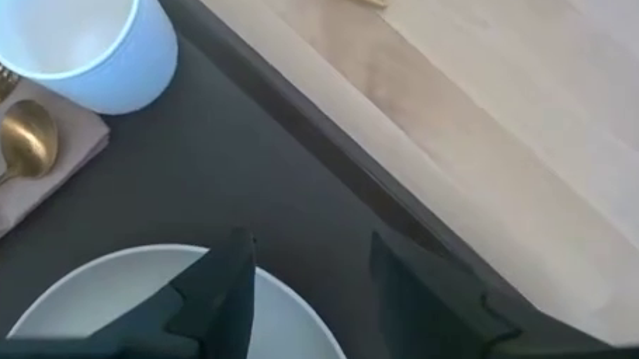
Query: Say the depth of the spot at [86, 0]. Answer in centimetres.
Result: Somewhere near 23 centimetres.
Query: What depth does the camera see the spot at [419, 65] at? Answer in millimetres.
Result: 309 millimetres, roughly.
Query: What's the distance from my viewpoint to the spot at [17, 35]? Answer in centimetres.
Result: The depth is 21 centimetres.
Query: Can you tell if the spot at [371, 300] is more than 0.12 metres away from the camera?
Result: Yep.
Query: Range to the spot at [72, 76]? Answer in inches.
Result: About 8 inches.
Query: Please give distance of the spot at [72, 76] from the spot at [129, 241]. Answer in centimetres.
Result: My estimate is 12 centimetres.
